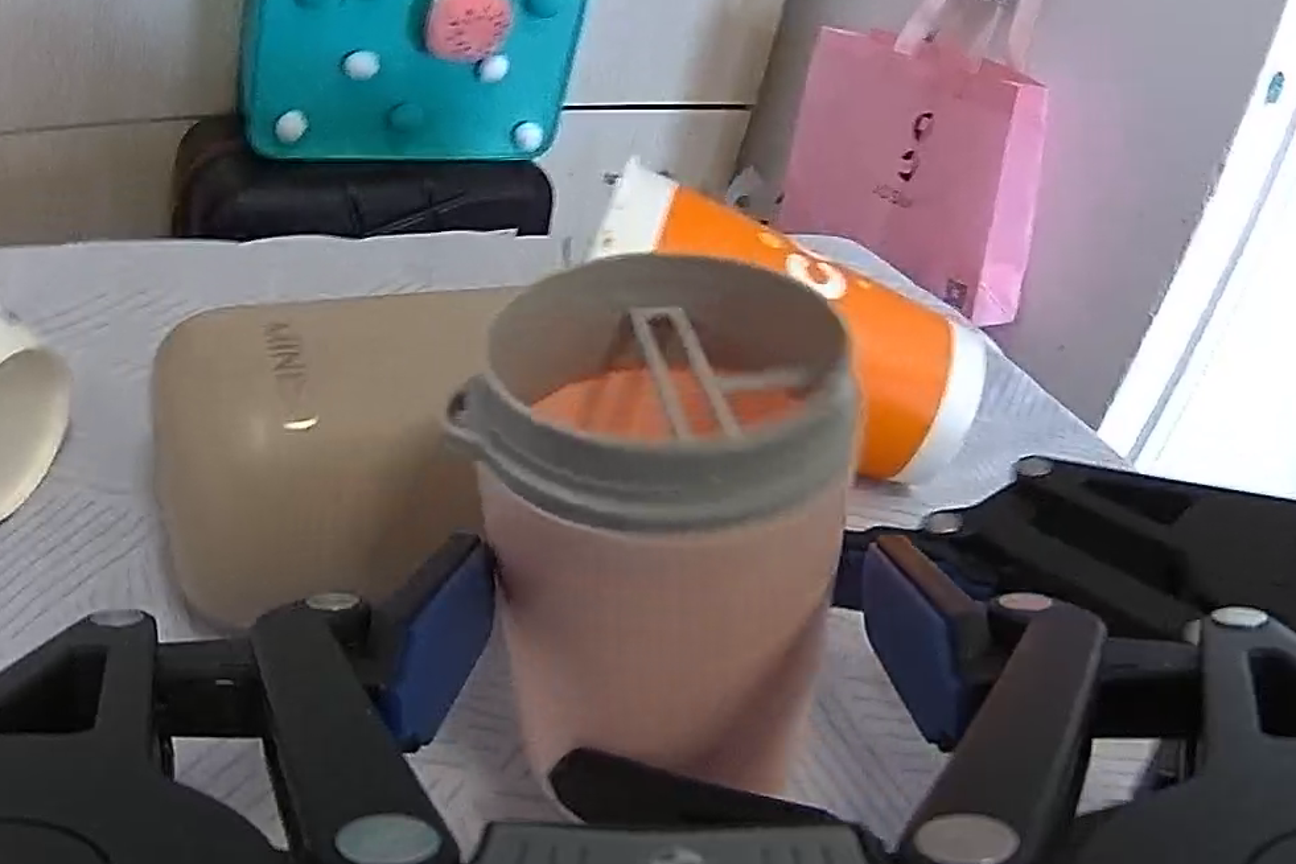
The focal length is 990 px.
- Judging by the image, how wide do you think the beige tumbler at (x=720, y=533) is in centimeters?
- approx. 5.0 cm
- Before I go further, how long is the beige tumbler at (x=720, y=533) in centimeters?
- approx. 7.9 cm
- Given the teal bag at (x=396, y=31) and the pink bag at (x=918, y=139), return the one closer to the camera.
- the teal bag
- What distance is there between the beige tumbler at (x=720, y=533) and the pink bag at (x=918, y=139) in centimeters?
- approx. 95.2 cm
